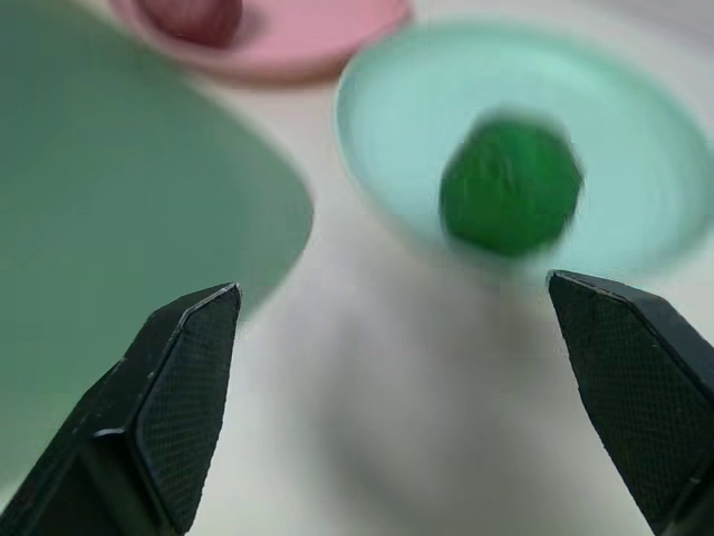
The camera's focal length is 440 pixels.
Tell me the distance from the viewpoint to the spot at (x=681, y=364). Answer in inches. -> 2.5
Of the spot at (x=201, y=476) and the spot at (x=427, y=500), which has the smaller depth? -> spot at (x=201, y=476)
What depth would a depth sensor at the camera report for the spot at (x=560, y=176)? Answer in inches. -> 6.4
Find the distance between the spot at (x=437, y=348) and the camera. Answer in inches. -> 7.0
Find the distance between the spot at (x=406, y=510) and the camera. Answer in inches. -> 5.6
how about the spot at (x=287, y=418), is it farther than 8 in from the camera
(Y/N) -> N
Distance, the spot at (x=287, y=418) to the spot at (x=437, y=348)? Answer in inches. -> 2.5
